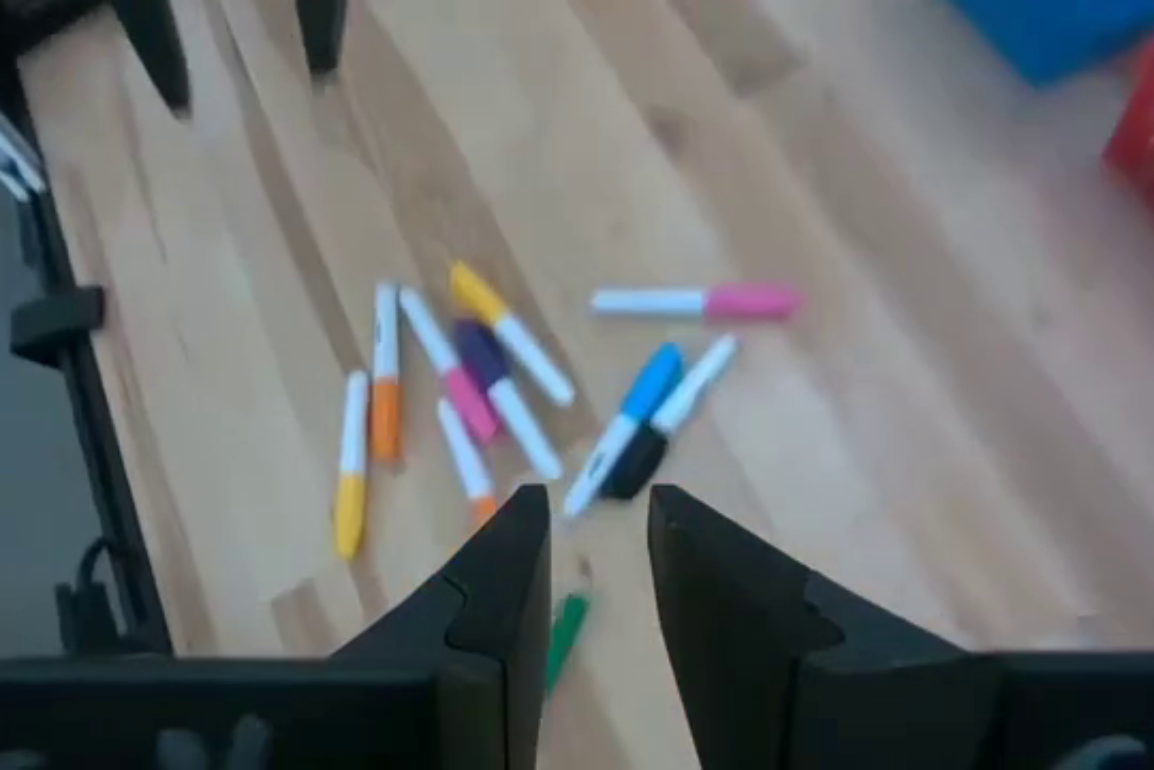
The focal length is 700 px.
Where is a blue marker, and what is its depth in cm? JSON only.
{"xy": [661, 375], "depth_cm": 30.1}
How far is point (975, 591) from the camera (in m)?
0.264
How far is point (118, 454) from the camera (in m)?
0.364
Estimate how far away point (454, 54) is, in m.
0.377
